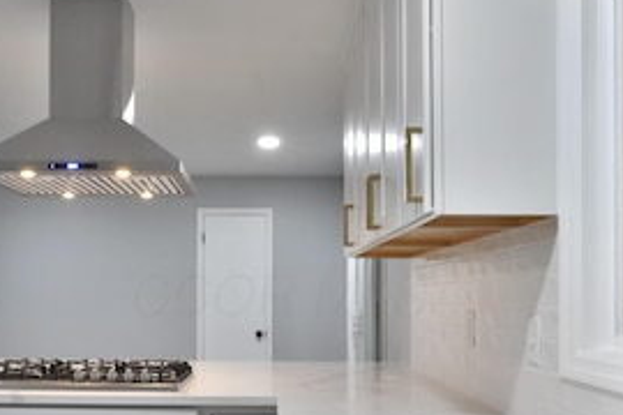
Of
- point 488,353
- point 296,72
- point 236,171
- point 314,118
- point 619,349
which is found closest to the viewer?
point 619,349

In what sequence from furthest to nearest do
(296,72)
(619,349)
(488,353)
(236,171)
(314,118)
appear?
(236,171) > (314,118) > (296,72) > (488,353) > (619,349)

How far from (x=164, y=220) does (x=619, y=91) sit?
573 centimetres

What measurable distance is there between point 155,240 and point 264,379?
4402mm

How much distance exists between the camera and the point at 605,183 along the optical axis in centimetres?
157

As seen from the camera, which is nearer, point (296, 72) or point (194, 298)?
point (296, 72)

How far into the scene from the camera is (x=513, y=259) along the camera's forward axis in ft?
6.32

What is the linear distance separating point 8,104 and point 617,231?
3736 mm

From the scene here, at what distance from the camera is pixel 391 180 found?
2109 millimetres

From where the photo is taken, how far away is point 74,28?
2.76m

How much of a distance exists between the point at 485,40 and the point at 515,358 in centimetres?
79

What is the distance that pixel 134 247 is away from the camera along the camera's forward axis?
6.93 metres

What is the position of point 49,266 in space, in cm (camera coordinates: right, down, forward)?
(-249, 57, 688)

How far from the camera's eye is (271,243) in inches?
276

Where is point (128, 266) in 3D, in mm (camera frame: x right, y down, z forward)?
(-1745, 571, 6907)

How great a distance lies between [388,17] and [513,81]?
591mm

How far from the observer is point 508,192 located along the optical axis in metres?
1.62

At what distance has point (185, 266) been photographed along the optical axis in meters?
6.93

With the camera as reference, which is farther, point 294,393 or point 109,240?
point 109,240

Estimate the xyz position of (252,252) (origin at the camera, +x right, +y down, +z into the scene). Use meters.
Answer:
(-0.57, 0.44, 6.99)

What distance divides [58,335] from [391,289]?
3.92 m

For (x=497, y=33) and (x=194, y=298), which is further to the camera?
(x=194, y=298)

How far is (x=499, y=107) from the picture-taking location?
5.39 feet
